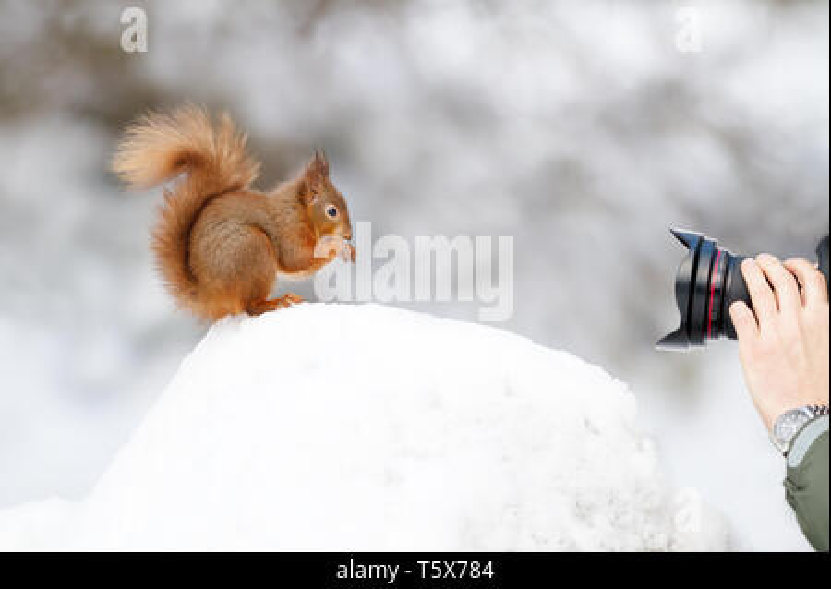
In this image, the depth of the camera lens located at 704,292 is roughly 98 centimeters.
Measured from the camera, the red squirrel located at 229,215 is 120 centimeters away.
